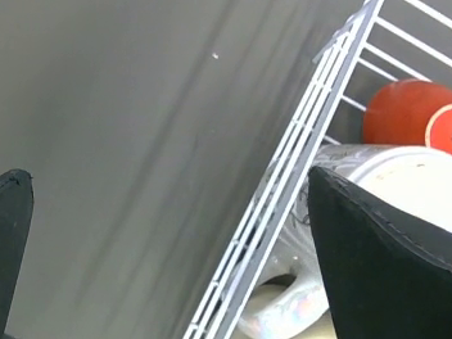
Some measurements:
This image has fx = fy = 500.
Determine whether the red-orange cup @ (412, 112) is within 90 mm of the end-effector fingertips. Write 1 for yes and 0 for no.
0
